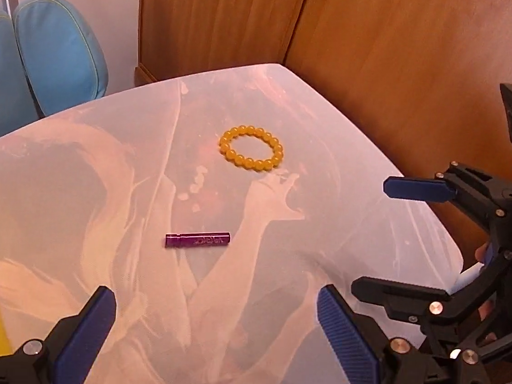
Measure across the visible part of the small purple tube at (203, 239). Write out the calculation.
Physical size ≈ 6.1 cm
Edge pixels: (164, 241), (230, 239)
Apparent size = √((230 - 164)² + (241 - 239)²) = 66 px
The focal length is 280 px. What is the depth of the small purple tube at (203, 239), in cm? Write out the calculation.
Distance = focal length · physical size / apparent size = 280 · 6.1 / 66 = 25.9 cm
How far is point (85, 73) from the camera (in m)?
0.610
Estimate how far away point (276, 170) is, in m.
0.323
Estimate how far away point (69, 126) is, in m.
0.314
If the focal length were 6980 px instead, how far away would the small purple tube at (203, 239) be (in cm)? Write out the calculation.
Distance = focal length · physical size / apparent size = 6980 · 6.1 / 66 = 645.1 cm
